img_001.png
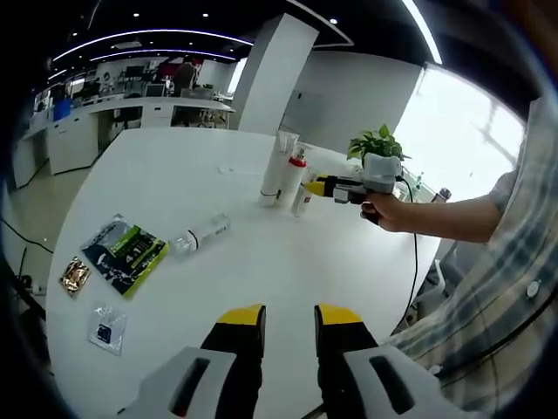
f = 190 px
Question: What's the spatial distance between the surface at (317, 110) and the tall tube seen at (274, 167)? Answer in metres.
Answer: 3.024 metres

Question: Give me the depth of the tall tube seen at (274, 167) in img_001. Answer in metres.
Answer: 0.392 metres

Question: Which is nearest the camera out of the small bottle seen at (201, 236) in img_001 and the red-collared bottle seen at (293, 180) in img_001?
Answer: the small bottle

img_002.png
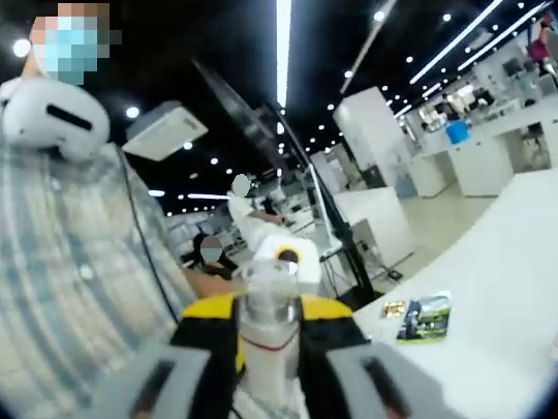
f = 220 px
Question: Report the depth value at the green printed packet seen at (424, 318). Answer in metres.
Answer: 0.346 metres

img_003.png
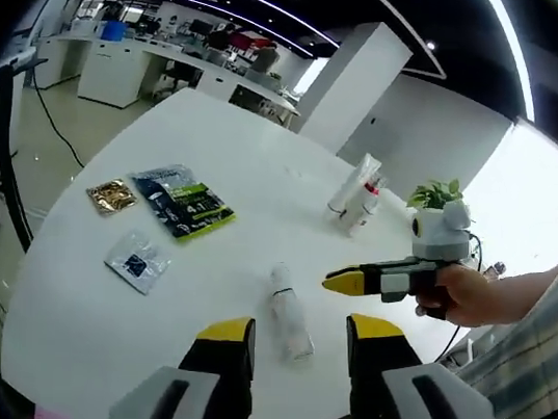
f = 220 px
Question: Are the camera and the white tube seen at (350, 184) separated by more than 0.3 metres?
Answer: yes

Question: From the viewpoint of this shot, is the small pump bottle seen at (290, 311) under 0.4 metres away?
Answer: yes

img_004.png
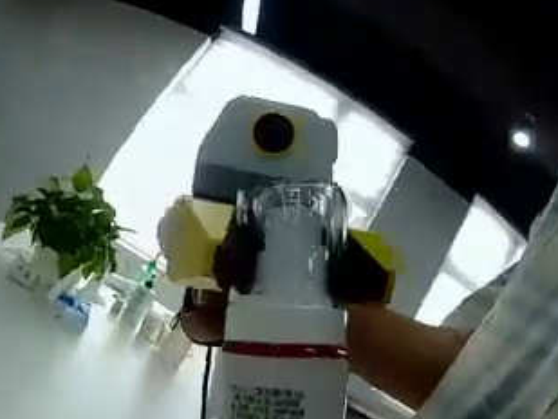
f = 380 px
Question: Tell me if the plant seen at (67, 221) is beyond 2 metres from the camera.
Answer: no

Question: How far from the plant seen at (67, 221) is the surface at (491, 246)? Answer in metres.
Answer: 3.248 metres

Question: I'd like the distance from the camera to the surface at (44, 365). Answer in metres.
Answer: 0.564 metres

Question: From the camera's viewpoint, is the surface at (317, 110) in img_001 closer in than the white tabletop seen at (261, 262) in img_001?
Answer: no

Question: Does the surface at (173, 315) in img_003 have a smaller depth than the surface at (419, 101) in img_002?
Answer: yes

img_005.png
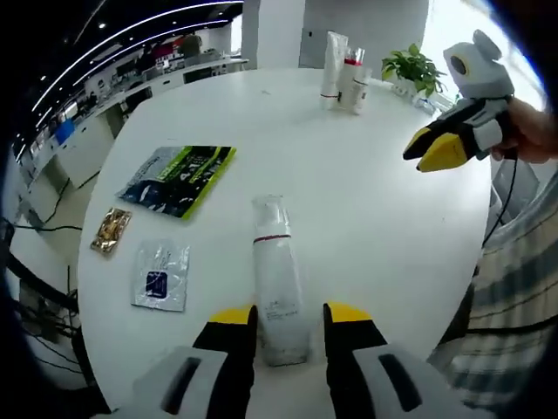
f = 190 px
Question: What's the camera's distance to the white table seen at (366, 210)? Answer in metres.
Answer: 0.176 metres

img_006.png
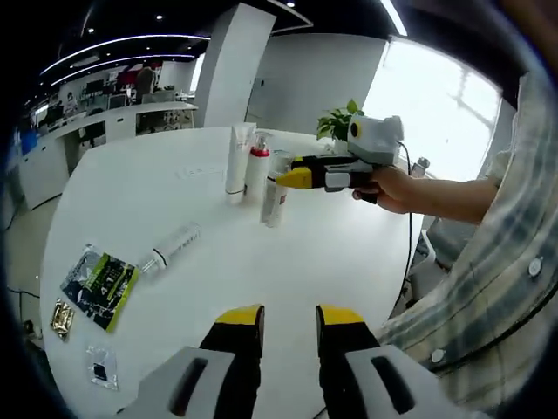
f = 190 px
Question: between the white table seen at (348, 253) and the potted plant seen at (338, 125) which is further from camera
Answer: the potted plant

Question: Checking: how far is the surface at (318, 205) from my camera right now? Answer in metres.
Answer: 0.515 metres

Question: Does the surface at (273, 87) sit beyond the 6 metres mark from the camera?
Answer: no

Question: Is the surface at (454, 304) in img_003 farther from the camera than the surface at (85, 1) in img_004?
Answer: no

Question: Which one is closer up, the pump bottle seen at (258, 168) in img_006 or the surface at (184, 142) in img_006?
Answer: the pump bottle seen at (258, 168) in img_006

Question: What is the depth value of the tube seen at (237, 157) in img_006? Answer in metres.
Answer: 0.339 metres

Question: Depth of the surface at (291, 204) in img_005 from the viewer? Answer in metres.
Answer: 0.174 metres

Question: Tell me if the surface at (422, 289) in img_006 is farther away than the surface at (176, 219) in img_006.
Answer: yes

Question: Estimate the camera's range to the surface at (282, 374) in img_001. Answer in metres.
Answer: 0.169 metres

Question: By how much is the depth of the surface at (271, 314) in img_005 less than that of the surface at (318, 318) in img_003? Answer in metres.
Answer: 0.180 metres

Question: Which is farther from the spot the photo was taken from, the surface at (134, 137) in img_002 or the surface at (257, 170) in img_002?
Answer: the surface at (257, 170) in img_002

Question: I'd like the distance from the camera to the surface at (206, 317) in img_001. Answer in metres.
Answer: 0.199 metres

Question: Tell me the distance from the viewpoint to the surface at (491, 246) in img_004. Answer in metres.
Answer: 3.032 metres

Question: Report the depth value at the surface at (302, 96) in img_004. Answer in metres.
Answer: 2.857 metres

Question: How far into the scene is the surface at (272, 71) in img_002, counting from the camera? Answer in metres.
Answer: 2.615 metres

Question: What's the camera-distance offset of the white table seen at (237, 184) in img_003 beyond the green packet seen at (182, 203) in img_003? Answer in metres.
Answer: 0.125 metres

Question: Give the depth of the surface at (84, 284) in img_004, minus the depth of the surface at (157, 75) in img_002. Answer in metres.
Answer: -0.626 metres

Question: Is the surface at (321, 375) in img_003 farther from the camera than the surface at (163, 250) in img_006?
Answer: no

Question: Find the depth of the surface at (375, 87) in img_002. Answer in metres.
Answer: 4.161 metres

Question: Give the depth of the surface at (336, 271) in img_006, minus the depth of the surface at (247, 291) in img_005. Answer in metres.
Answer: 0.208 metres

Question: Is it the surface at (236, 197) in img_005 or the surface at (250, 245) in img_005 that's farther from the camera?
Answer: the surface at (236, 197) in img_005

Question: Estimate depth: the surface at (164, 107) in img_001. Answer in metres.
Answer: 1.450 metres

